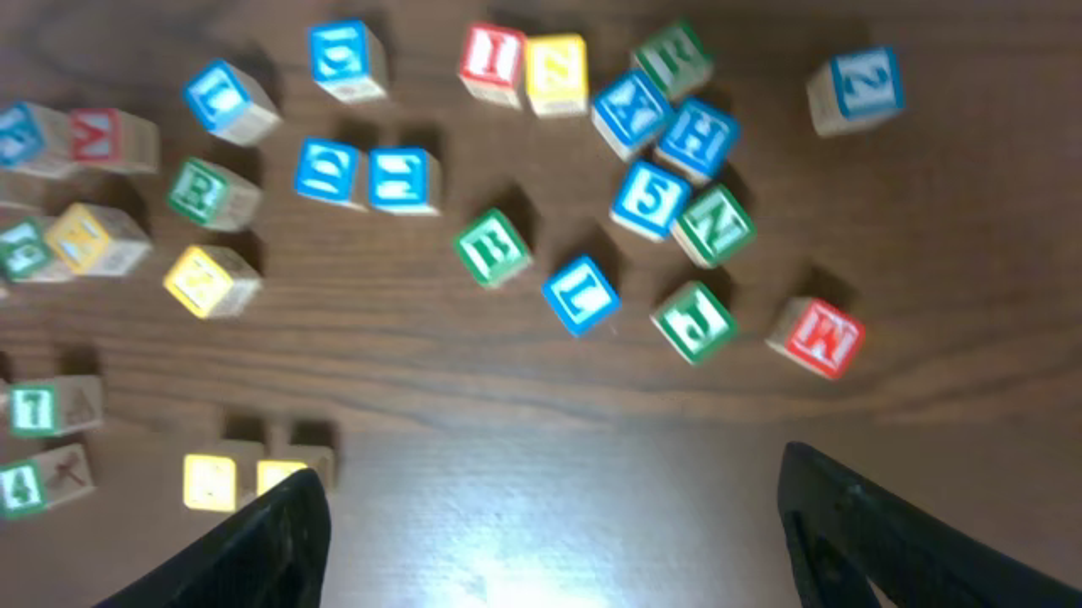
Question: Counting the yellow block at pixel 208,470 and the blue block at pixel 580,294, how many lie further left in the image than the blue block at pixel 580,294: one or none?
Answer: One

Question: Scanning the photo from its left edge to its right, does the centre come after or before the wooden block at pixel 212,279?
Answer: After

Question: A robot computes the horizontal offset from the blue block at pixel 580,294 to the yellow block at pixel 208,470 in image pixels, with x increasing rightward. Is that offset positive or negative?
Answer: Negative

